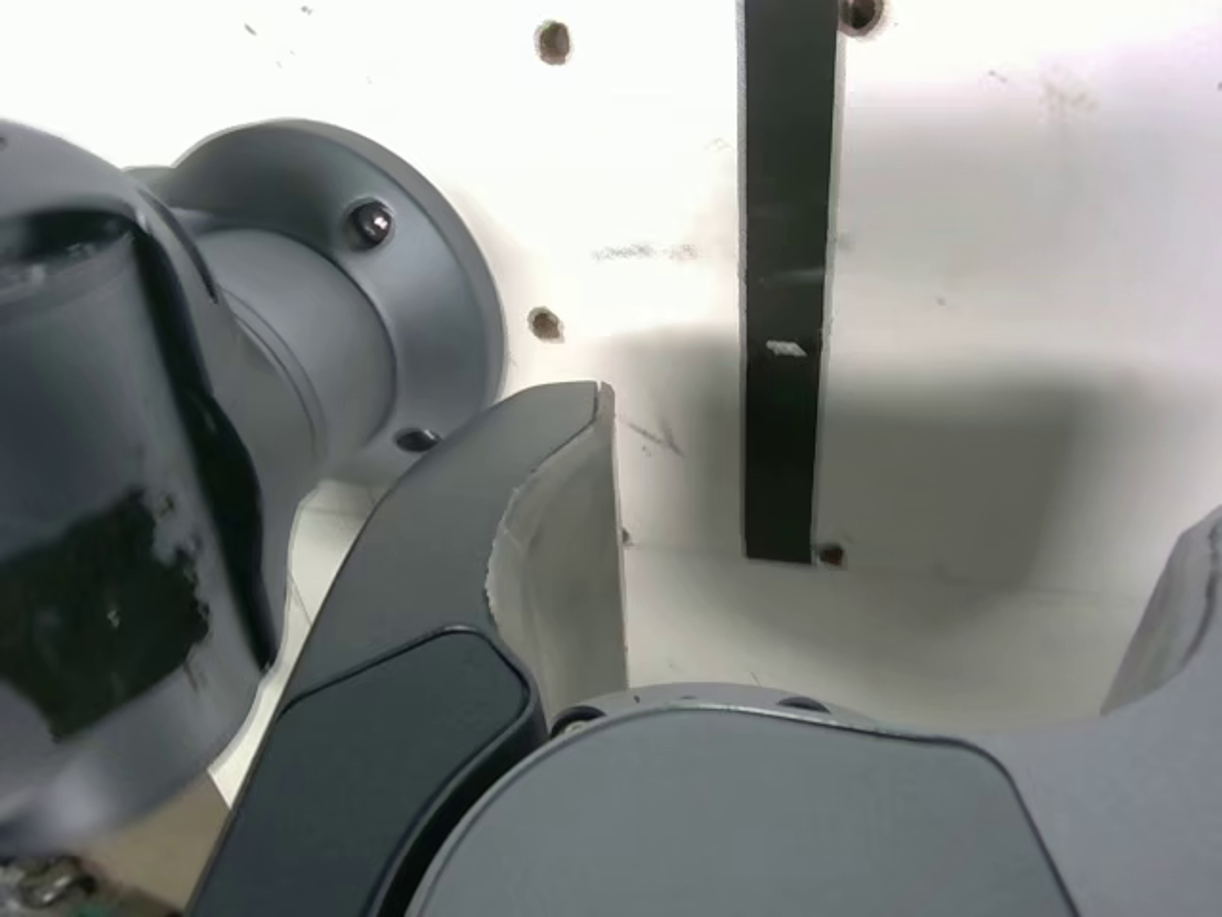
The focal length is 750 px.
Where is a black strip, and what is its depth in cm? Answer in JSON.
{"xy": [787, 33], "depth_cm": 15.0}
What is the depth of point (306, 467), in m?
0.17
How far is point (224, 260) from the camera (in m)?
0.17
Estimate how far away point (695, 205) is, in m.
0.17
